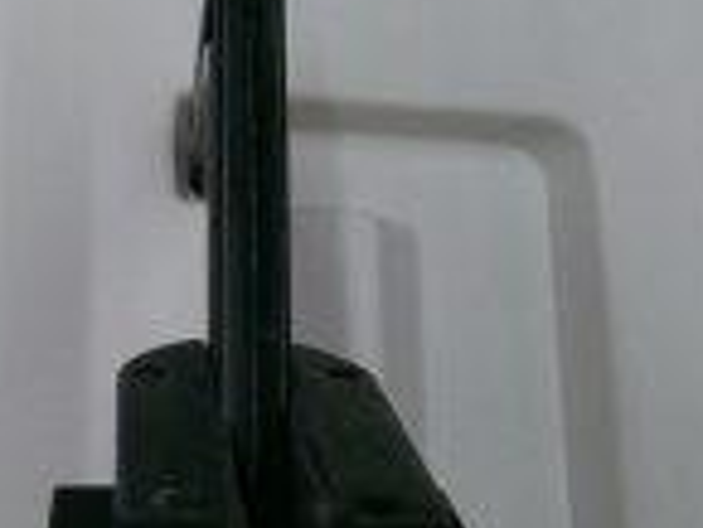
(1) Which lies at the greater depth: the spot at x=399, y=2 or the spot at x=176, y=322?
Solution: spot at x=399, y=2
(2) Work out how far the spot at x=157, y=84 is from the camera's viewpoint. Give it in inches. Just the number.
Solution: 6.2
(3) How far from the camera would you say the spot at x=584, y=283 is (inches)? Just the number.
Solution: 6.6
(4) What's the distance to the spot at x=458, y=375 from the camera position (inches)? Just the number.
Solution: 6.2
